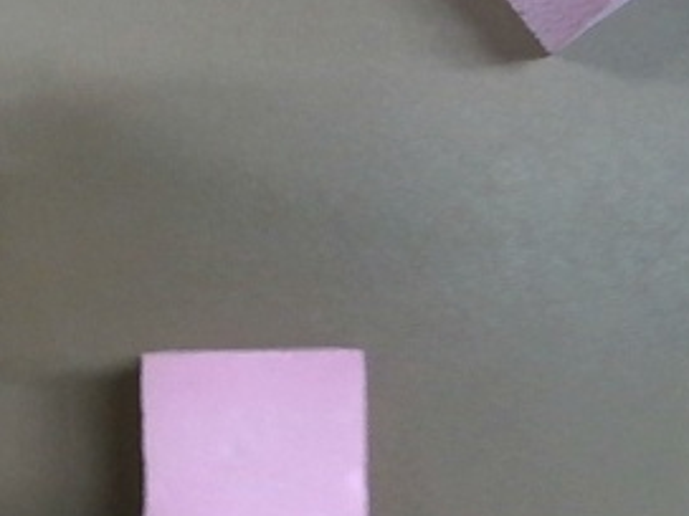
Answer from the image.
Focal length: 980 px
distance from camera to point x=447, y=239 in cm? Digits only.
32.9

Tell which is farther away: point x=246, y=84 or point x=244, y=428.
point x=246, y=84

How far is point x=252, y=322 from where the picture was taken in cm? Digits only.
32.0

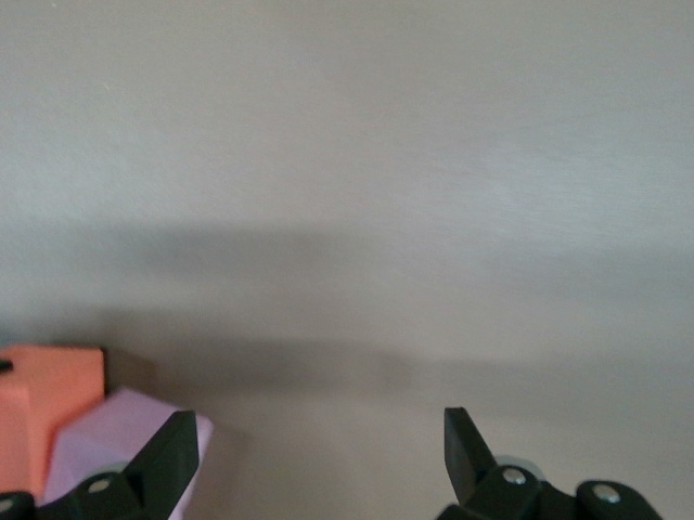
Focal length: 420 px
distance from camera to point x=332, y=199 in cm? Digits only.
25.4

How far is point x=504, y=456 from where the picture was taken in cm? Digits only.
26.4

